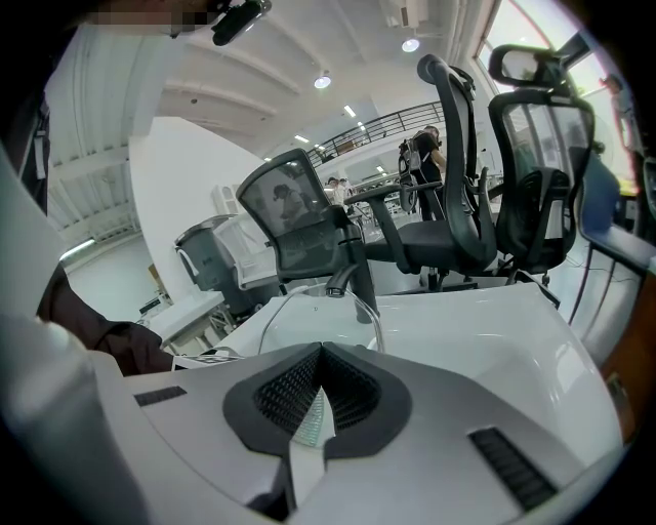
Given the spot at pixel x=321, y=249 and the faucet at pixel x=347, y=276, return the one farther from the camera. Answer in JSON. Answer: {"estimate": "spot at pixel x=321, y=249"}
